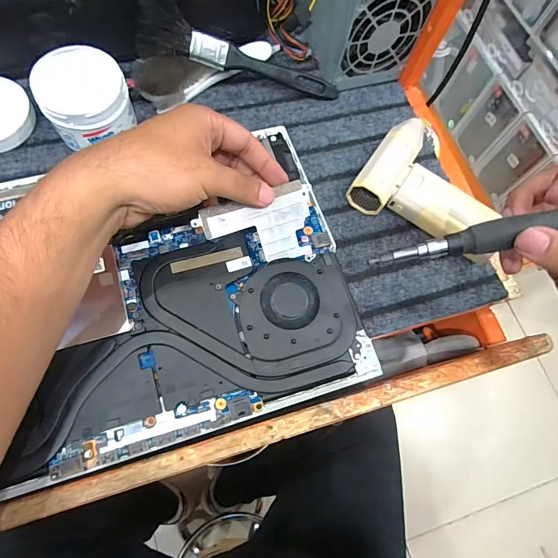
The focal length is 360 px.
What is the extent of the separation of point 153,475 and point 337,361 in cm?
16.7

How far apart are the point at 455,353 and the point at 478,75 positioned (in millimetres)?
817

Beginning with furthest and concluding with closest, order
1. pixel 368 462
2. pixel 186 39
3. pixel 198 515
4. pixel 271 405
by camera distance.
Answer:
pixel 198 515, pixel 368 462, pixel 186 39, pixel 271 405

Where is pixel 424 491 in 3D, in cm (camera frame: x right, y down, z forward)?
(42.0, 62.2, 103.6)

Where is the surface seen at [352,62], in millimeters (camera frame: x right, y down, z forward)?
(73, -218, 379)

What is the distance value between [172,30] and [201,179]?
0.214 meters

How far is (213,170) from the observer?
23.7cm

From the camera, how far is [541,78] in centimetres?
77.9

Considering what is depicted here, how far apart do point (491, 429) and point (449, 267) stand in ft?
3.119

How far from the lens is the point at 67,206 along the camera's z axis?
0.186 metres

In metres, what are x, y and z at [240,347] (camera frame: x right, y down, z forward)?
(-0.031, 0.055, 0.277)

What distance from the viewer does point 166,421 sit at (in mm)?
255

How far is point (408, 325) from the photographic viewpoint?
0.324 meters

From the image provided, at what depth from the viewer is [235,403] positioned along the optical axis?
26.3cm

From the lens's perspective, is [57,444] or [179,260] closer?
[57,444]

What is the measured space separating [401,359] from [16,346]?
32.9cm

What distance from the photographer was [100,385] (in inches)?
10.08

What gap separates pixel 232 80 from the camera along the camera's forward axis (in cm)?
40.1

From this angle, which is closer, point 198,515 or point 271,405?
point 271,405

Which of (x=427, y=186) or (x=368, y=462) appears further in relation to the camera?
(x=368, y=462)

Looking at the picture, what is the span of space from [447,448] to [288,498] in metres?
0.748

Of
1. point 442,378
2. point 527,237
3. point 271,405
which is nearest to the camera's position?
point 527,237

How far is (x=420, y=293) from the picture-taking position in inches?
13.24
